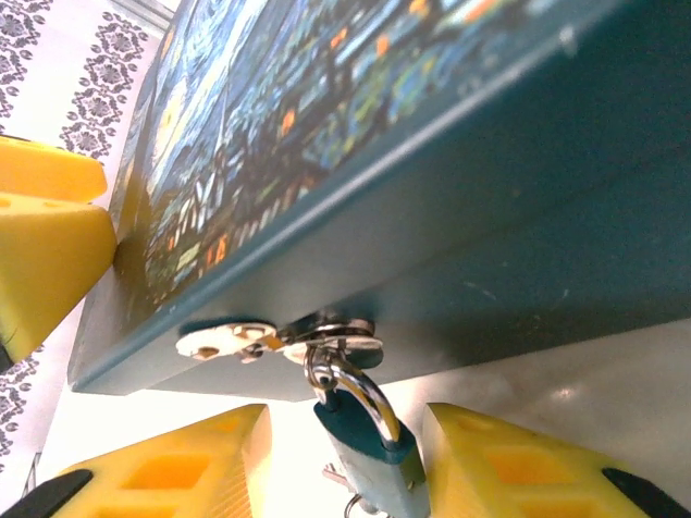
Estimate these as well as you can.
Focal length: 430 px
- Would you say the painted box near (520,216) or the surface at (468,443) is farther from the camera? Tell me briefly.
- The surface at (468,443) is more distant.
- Guess how far the blue padlock near (373,464) is from the lens. [centimeters] Tell me briefly.
- About 8.0 cm.
- Using depth, how far is the painted box near (520,216) from the surface at (102,251)? [centimeters] Tell me briefly.
- I get 10.8 cm.
- ok so the surface at (393,430) and the surface at (102,251), which one is further away from the camera in this shot
Tell me briefly.
- The more distant is the surface at (102,251).
- farther from camera: the surface at (567,259) than the surface at (447,463)? (yes/no)
- No
